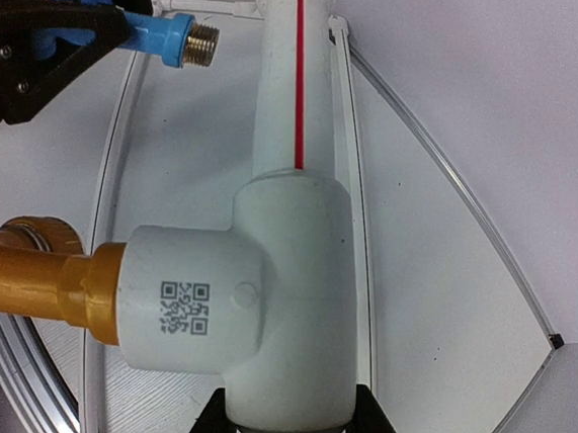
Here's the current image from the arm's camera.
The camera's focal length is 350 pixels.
1. Guess how far the spot at (x=500, y=271) is from the lens.
56.5 centimetres
2. Looking at this photo, is the spot at (x=300, y=158) or the spot at (x=500, y=352) farther from where the picture was taken?
the spot at (x=500, y=352)
3. what is distance of the spot at (x=442, y=101) to the camera
57.0 centimetres
4. is the spot at (x=411, y=61) more distant from the lens than the spot at (x=137, y=256)
yes
5. What's the depth of the spot at (x=412, y=113) in this frame?
63.9 centimetres
6. What's the 3D distance the spot at (x=411, y=61) to the spot at (x=137, y=256)?
64.3 centimetres
